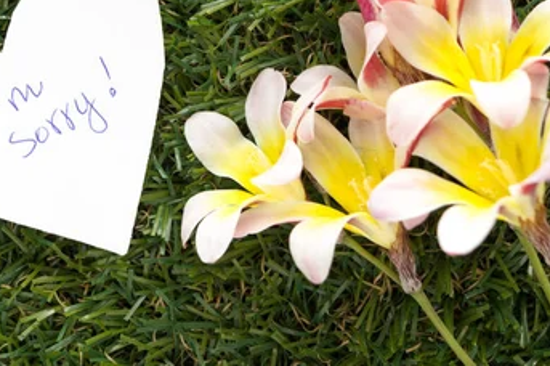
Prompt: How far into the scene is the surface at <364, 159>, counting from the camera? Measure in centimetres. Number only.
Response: 45.7

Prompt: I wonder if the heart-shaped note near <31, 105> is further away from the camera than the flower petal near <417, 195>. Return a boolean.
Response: true

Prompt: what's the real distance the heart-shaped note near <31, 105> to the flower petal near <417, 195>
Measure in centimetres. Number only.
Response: 12.8

